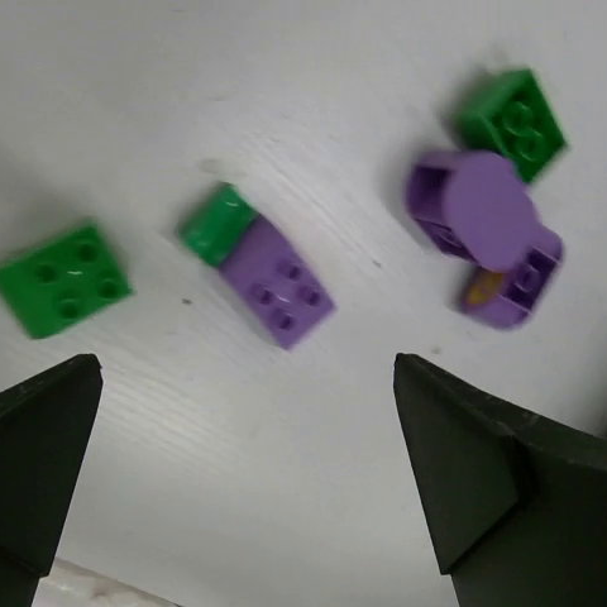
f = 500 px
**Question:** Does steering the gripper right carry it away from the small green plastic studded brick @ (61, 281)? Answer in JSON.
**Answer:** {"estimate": true}

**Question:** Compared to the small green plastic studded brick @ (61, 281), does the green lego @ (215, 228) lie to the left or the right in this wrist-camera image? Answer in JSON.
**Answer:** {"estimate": "right"}

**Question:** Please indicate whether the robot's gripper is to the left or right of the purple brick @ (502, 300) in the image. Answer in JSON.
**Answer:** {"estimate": "left"}

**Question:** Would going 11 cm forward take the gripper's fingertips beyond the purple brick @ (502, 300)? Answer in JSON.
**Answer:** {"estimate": true}

